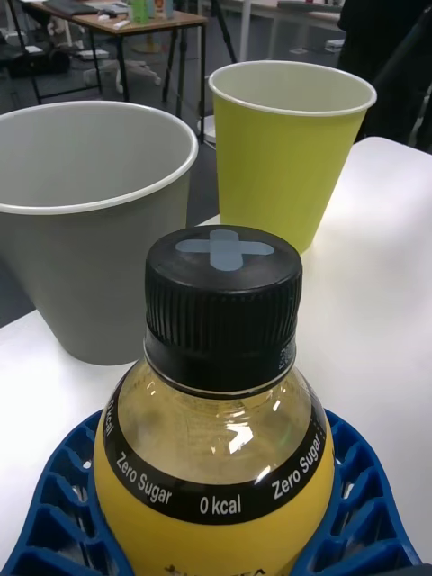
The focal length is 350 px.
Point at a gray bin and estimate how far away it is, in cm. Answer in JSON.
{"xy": [85, 226], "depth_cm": 24.7}
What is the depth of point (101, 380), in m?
0.399
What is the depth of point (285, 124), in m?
0.381
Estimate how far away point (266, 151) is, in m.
0.412
